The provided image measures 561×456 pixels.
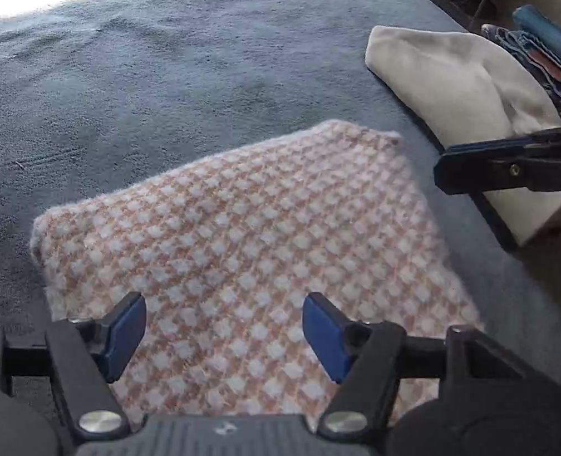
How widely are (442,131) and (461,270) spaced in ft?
0.485

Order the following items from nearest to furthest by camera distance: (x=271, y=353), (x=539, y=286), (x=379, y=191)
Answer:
(x=271, y=353) < (x=379, y=191) < (x=539, y=286)

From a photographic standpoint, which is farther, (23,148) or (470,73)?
(470,73)

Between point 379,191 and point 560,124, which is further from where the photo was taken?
point 560,124

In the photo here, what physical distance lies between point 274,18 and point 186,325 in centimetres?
45.6

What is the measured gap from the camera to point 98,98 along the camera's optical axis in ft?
1.135

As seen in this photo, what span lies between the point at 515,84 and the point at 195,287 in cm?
50.9

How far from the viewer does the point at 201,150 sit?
337 millimetres

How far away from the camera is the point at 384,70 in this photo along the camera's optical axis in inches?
17.35

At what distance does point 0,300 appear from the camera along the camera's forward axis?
0.222m

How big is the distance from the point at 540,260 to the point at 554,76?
11.56 inches

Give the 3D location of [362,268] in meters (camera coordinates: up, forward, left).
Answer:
(-0.024, 0.244, -0.049)

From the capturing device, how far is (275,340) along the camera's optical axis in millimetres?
214

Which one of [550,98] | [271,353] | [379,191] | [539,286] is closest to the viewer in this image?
[271,353]

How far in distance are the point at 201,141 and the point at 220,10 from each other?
0.259m

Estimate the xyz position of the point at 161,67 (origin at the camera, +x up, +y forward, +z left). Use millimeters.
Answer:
(168, 398, 122)

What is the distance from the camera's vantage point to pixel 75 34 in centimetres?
39.4

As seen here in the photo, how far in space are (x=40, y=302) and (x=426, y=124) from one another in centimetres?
41.9

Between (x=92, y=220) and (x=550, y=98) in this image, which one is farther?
(x=550, y=98)

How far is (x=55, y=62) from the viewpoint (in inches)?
14.29

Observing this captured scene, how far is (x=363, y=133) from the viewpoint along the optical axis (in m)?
0.307

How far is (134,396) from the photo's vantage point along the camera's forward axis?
0.181 meters

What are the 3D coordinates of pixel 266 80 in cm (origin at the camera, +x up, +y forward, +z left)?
(15.4, 41.5, 1.2)
